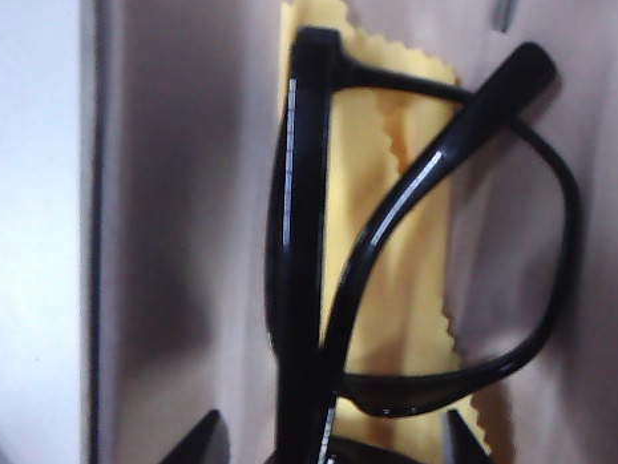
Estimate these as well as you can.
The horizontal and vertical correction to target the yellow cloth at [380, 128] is 0.7 cm to the right and 3.3 cm up.
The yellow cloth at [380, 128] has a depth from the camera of 10.7 cm.
